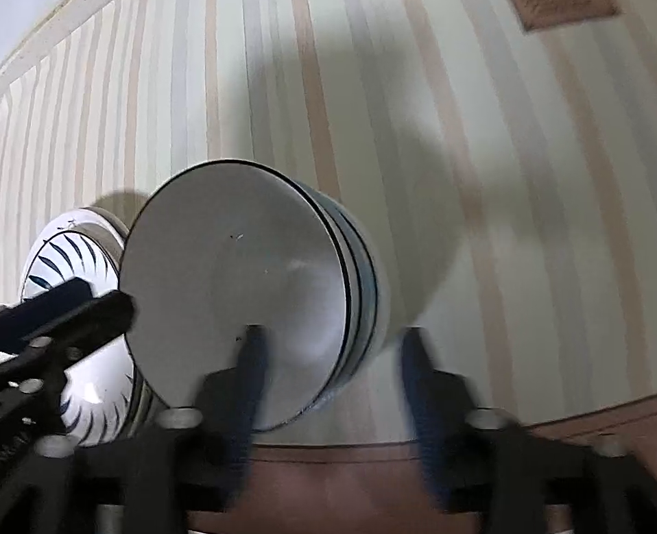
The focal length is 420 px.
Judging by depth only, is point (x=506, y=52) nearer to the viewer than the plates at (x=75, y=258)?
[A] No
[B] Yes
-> B
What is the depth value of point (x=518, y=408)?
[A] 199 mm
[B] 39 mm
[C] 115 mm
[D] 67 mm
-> A
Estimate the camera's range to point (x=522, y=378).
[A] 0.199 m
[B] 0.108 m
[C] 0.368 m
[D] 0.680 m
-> A
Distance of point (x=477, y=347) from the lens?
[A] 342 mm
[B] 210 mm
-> B
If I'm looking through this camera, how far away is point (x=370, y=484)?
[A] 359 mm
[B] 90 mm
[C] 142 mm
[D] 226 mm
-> D
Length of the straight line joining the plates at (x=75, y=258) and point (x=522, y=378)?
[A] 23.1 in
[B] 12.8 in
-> B
